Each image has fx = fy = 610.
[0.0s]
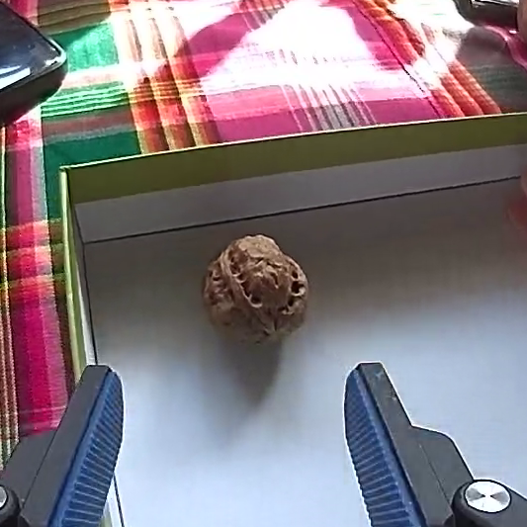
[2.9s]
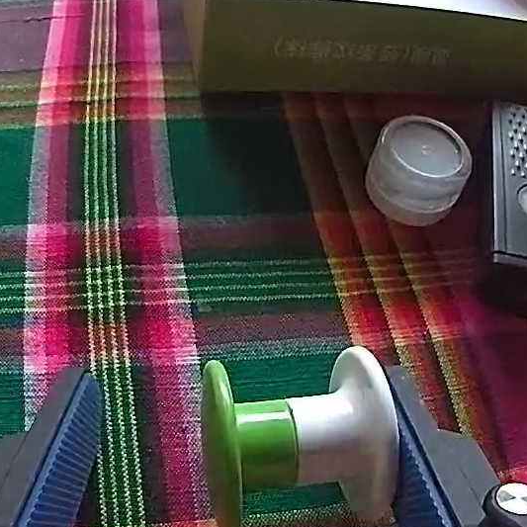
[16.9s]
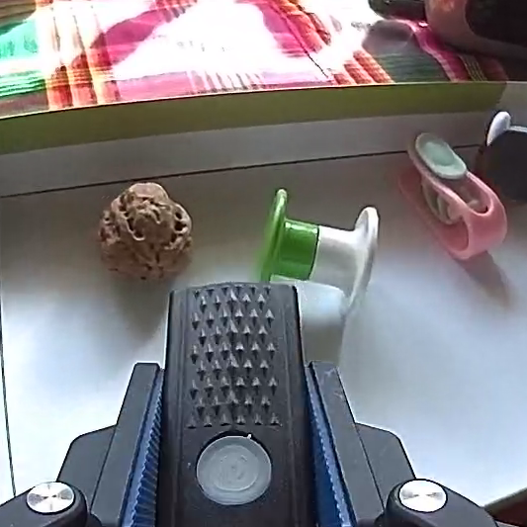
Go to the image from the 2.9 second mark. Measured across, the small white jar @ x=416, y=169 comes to 2.6 cm.
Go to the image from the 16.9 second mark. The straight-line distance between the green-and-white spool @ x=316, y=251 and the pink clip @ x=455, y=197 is 6.2 cm.
